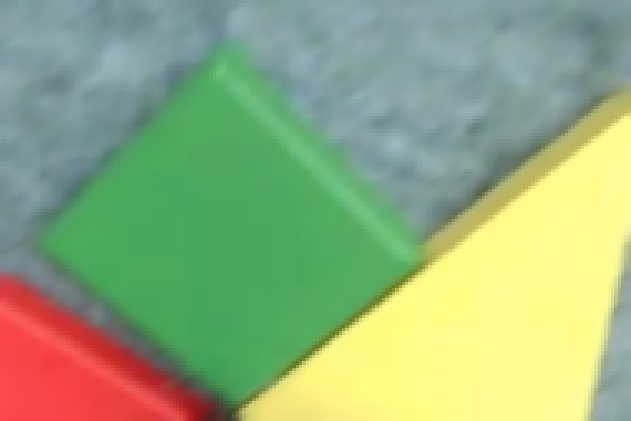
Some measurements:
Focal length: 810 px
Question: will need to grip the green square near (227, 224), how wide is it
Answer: 3.5 cm

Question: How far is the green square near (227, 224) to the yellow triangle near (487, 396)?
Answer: 4.2 cm

